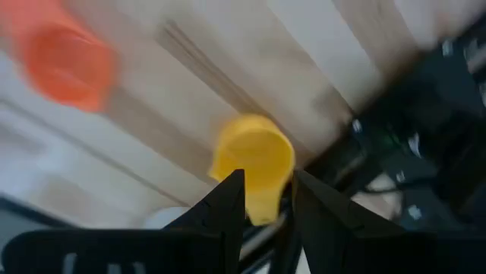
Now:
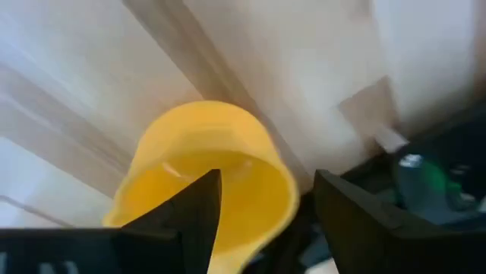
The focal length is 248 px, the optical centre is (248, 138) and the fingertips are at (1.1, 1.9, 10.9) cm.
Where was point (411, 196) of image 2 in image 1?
[376, 152]
